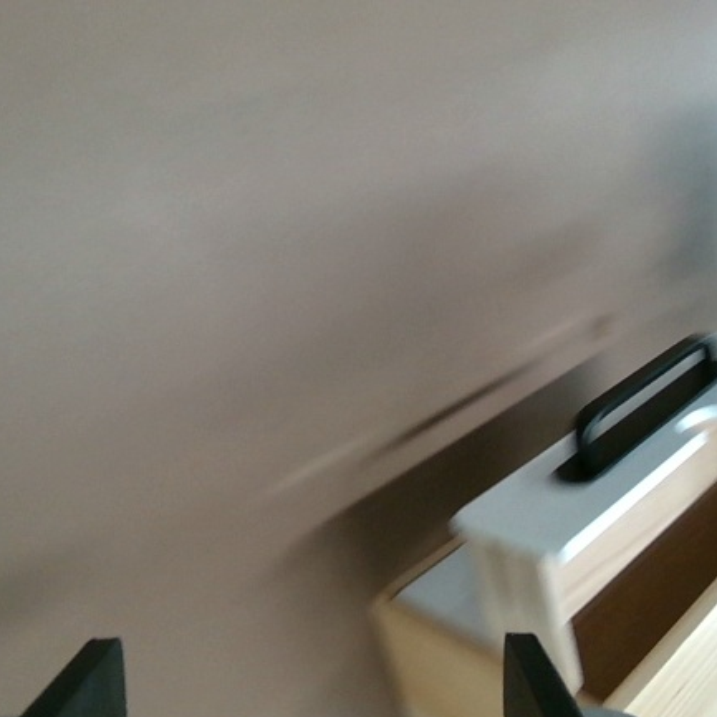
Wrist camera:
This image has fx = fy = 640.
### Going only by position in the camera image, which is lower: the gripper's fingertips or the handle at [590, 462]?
the gripper's fingertips

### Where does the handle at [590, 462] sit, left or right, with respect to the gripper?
right

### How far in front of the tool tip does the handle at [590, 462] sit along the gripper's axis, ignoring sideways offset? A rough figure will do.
9 in

